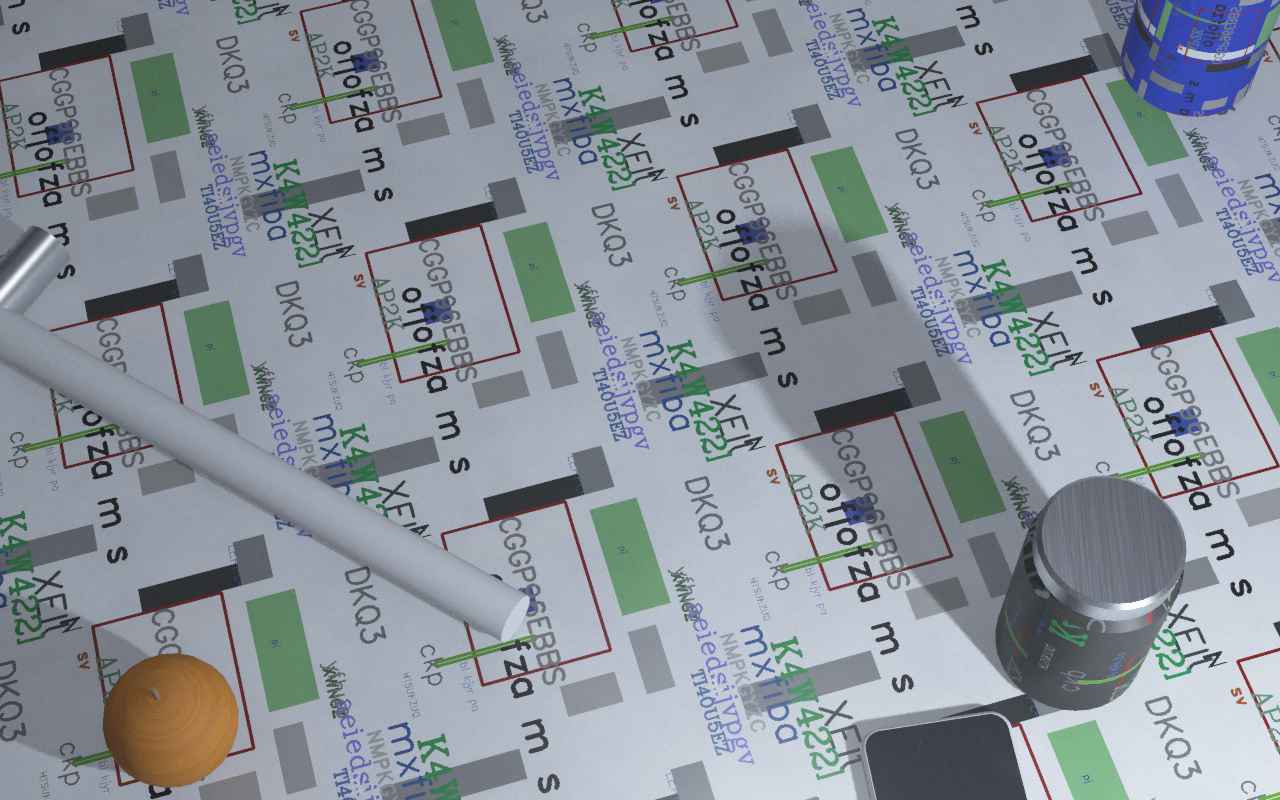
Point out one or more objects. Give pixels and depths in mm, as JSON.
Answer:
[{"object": "jar", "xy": [1090, 592], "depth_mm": 860}]

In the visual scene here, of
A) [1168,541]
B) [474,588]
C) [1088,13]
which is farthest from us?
[1088,13]

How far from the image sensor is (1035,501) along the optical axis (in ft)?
3.317

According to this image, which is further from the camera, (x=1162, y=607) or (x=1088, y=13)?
(x=1088, y=13)

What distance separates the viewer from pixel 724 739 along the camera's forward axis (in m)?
0.953

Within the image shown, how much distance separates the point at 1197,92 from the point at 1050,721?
36.0cm

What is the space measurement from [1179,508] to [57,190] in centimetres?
60.8

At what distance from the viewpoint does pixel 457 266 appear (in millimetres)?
1084

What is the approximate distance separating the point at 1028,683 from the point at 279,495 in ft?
1.193

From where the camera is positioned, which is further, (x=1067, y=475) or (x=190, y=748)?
(x=1067, y=475)

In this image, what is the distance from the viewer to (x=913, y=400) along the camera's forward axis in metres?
1.040

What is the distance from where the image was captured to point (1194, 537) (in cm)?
100.0

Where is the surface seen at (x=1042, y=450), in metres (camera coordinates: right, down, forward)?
(0.200, 0.025, 1.025)

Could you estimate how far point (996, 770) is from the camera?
935 mm

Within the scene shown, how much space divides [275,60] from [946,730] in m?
0.527

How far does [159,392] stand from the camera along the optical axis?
1.026m

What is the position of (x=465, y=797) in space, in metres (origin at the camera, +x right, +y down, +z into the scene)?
(-0.079, 0.181, 0.941)

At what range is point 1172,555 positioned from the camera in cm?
86.8
